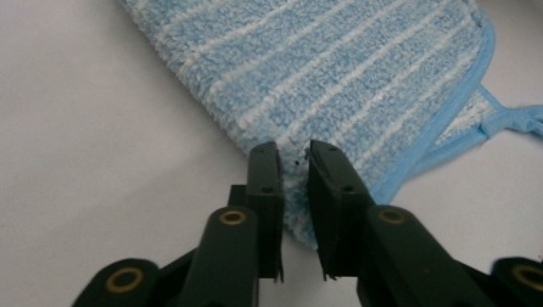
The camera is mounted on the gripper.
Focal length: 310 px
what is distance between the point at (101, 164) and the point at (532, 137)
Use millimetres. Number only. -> 206
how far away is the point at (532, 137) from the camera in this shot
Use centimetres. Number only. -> 16.7
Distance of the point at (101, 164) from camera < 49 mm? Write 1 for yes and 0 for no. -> 0
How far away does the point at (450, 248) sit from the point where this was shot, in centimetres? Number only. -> 13.0
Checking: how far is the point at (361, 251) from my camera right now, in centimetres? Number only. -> 7.5
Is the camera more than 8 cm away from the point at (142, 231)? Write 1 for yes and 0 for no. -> 1
